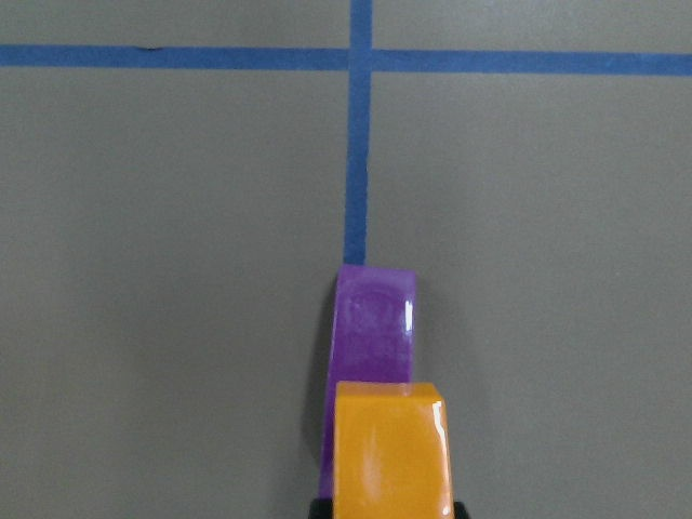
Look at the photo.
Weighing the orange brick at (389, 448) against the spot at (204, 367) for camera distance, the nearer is the orange brick at (389, 448).
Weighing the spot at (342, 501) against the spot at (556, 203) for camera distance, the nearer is the spot at (342, 501).
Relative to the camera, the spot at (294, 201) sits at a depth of 22.3 centimetres.
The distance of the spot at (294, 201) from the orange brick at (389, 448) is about 11.7 centimetres.
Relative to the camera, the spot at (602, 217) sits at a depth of 21.9 centimetres.
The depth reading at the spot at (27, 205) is 22.5 centimetres.
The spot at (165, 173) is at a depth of 22.4 centimetres.
